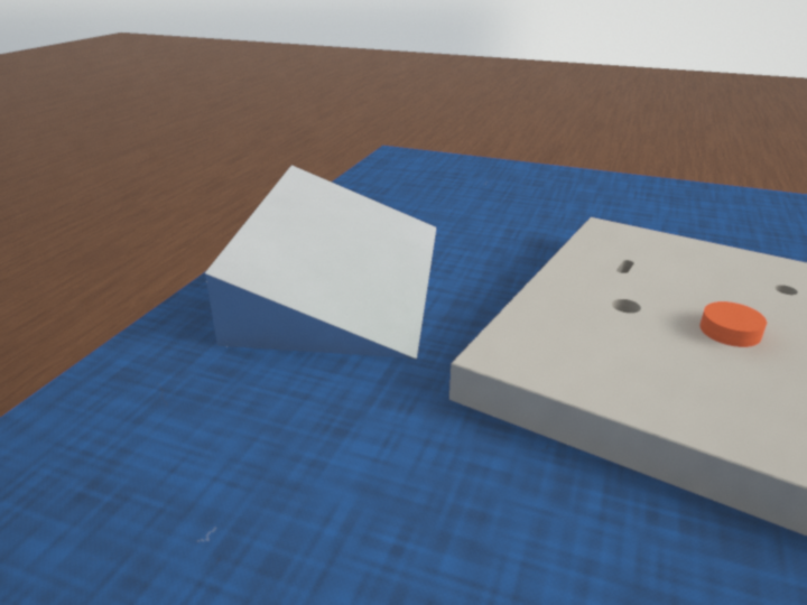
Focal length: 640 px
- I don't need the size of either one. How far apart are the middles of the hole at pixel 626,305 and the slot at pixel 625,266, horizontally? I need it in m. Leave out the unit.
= 0.04
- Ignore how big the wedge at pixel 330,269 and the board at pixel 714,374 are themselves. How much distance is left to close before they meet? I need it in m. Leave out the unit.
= 0.03
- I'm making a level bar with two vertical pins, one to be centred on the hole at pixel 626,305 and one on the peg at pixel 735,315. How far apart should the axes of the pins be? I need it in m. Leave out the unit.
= 0.05
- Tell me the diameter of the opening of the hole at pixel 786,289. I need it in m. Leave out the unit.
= 0.01
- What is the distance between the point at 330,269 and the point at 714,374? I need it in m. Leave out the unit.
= 0.19
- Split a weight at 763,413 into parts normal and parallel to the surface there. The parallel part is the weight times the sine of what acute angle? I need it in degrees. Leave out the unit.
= 0
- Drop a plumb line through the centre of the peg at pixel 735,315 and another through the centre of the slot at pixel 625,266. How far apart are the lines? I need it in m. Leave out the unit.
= 0.07
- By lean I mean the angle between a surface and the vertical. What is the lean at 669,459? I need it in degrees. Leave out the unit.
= 0
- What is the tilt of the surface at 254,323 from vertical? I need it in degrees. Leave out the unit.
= 0
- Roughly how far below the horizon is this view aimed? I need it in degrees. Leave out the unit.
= 30
